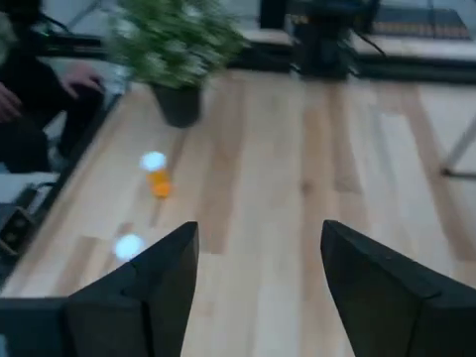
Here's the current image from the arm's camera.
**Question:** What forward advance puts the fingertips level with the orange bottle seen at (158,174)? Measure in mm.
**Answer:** 279mm

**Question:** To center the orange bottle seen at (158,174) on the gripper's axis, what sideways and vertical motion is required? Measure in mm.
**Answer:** Left by 101mm, down by 76mm

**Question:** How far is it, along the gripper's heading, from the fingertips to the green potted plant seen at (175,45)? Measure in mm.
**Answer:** 325mm

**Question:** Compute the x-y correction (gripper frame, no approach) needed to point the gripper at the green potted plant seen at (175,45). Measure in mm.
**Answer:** Left by 79mm, up by 73mm

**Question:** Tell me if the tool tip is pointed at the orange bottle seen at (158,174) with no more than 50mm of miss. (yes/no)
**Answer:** No

